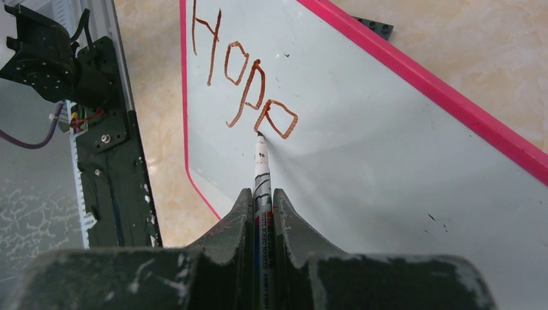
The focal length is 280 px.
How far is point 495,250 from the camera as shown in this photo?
116 mm

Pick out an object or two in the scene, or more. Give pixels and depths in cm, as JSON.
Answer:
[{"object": "whiteboard", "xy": [388, 194], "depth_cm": 14.2}, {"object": "marker", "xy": [261, 161], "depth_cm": 16.2}]

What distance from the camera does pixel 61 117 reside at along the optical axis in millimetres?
481

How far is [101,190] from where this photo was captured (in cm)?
42.5

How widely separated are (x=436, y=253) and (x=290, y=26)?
0.133 m

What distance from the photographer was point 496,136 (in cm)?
9.3

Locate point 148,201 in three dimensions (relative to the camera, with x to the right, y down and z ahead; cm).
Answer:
(-18.1, 6.5, 40.3)

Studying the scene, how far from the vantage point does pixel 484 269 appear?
0.402 feet

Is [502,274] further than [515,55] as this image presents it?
No

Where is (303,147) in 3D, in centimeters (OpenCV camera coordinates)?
(1.8, -0.6, 17.1)

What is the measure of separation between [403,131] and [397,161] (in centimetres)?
1.6

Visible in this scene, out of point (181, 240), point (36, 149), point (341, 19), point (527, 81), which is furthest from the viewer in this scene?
point (36, 149)

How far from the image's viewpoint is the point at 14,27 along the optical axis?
12.25 inches

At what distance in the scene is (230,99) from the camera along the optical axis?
0.674 ft

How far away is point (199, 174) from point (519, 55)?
14.74 inches

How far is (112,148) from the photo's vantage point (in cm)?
43.4

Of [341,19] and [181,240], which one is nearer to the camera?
[341,19]

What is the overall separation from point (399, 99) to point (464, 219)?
6.0 centimetres
